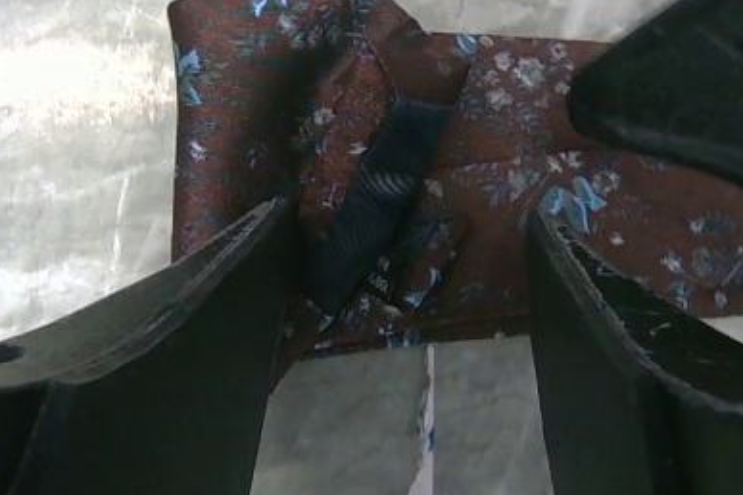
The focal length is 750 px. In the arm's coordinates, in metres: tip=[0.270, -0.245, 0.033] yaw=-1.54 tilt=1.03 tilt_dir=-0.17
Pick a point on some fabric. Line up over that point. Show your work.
Fabric: pixel (419, 142)
Spot straight below the gripper: (395, 226)
Offset right in the image ≈ 0.005 m
Offset up in the image ≈ 0.017 m
Image right, in the arm's axes = (cos(yaw), sin(yaw)) = (cos(-1.54), sin(-1.54)) = (0.031, -1.000)
Image up, in the arm's axes = (-sin(yaw), cos(yaw)) = (1.000, 0.031)
Move = offset right × image right + offset up × image up = 0.005 × (0.031, -1.000) + 0.017 × (1.000, 0.031) = (0.017, -0.004) m
Goal = tip + move = (0.270, -0.245) + (0.017, -0.004) = (0.287, -0.249) m
Length of the move = √(0.017² + (-0.004)²) = 0.017 m
Lined up before moving (within 0.02 m)? 0.017 < 0.02, so yes
